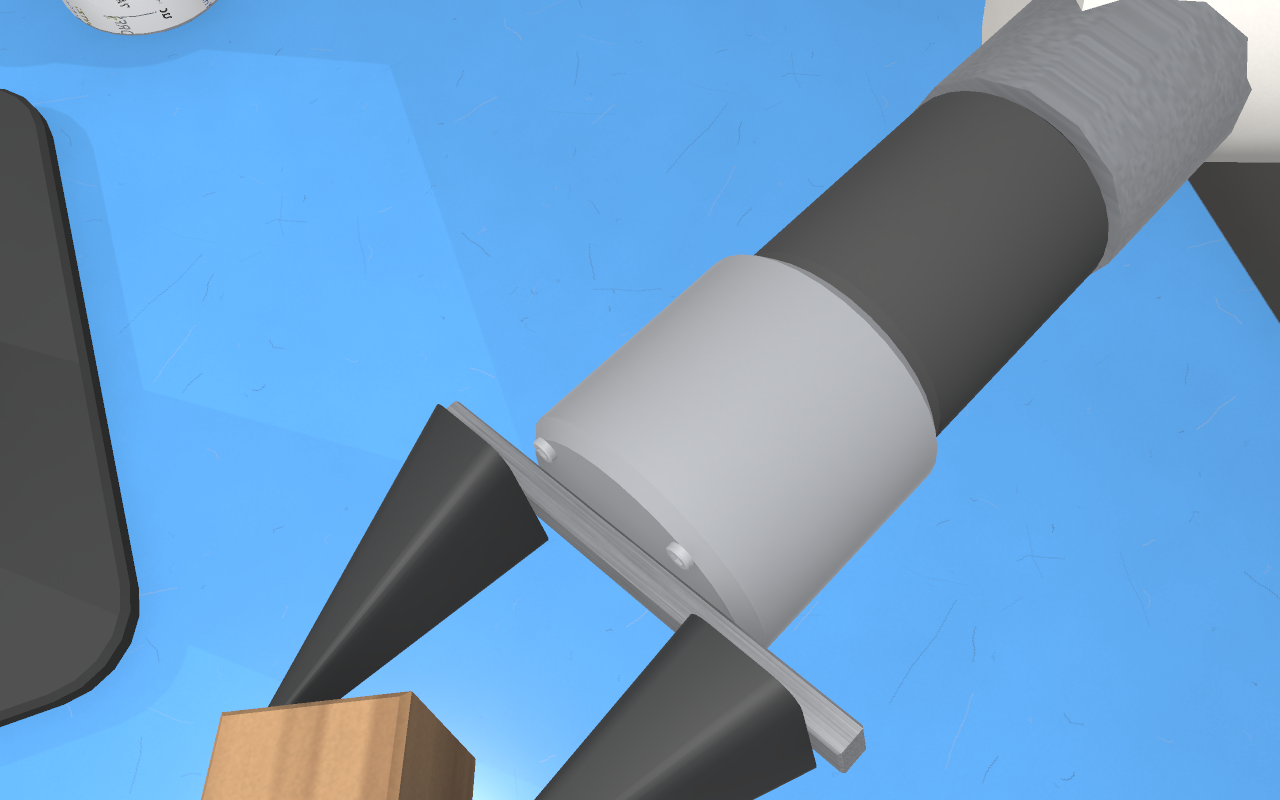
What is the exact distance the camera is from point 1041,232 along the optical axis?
0.652 feet

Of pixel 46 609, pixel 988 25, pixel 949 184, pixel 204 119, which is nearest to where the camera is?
pixel 949 184

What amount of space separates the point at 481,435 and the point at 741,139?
0.661 ft

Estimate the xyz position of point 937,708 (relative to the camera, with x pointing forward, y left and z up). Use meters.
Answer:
(0.300, -0.084, -0.087)

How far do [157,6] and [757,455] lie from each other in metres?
0.316

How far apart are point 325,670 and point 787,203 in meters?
0.236

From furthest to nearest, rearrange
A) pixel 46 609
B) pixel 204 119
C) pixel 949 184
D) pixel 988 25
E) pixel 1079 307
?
pixel 204 119 → pixel 1079 307 → pixel 46 609 → pixel 988 25 → pixel 949 184

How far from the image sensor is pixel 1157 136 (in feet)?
0.689

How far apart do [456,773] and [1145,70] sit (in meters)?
0.185

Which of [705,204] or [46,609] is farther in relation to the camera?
[705,204]

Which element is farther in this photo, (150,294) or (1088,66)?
(150,294)

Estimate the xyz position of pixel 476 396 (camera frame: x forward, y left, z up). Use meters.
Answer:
(0.337, 0.052, 0.001)

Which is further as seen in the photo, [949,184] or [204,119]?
[204,119]

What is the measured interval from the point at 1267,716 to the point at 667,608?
0.710ft

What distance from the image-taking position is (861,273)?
0.188 m

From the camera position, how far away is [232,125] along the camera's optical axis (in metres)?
0.376

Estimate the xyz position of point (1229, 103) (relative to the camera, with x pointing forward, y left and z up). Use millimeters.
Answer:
(222, -123, 62)

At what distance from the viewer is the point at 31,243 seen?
0.347 m

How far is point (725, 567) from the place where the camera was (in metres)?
0.167

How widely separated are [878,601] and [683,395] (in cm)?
16.2

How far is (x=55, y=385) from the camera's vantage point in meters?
0.328

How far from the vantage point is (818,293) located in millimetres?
182

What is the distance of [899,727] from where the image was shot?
298mm
